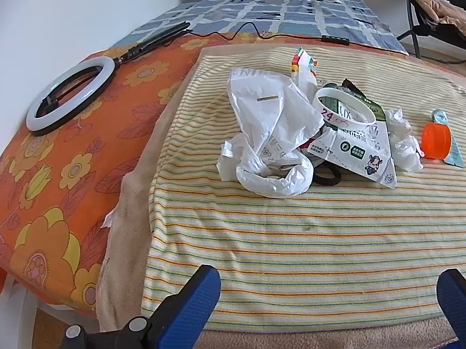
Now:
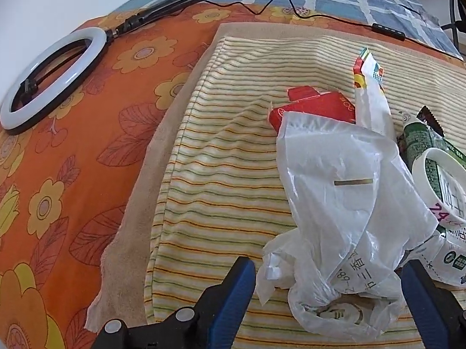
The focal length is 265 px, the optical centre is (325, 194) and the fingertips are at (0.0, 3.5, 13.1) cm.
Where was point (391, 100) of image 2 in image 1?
[324, 81]
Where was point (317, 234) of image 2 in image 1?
[250, 129]
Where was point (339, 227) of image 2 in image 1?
[260, 121]
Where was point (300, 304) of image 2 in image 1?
[241, 169]
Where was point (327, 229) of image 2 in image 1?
[255, 125]
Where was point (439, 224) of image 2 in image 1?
[328, 121]
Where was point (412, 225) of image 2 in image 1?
[306, 119]
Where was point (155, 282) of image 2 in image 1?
[158, 183]
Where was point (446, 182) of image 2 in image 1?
[347, 111]
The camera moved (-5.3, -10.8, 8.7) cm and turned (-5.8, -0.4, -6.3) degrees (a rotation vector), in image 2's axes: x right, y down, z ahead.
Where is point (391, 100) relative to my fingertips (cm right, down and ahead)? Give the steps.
Match in image 1: (324, 81)
Lens distortion: too large to triangulate
Depth ≈ 29.0 cm
Right of the camera ≈ 7.7 cm
Down from the camera ≈ -11.0 cm
Offset = (right, down, depth) - fingertips = (7.7, -11.0, 29.0) - (0.0, 3.5, 13.1) = (7.7, -14.5, 15.9) cm
Between the fingers? no
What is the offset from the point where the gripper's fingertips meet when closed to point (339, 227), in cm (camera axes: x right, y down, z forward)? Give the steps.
Match in image 1: (260, 121)
Lens distortion: small
With the camera's turn undone = (260, 121) rotated by (5.8, 0.4, 6.3) degrees = (270, 84)
Shift in y = 84 - 227 = -143 px
Pixels from centre = 84 - 194 = -110 px
Depth = (focal length × move down - pixels from centre × move ahead) / shift = (265 × (-10.8) - (-110) × 8.7) / (-143) = (-2862 - (-957)) / (-143) = -1905 / (-143) = 13.3 cm
Right of the camera = (x - centre x) × depth / focal length = (339 - 325) × 13.3 / 265 = 0.7 cm
Down from the camera = (y - centre y) × depth / focal length = (227 - 194) × 13.3 / 265 = 1.7 cm
Offset = (right, down, depth) - fingertips = (0.7, 1.7, 13.3) - (0.0, 3.5, 13.1) = (0.7, -1.8, 0.2) cm
Between the fingers? maybe
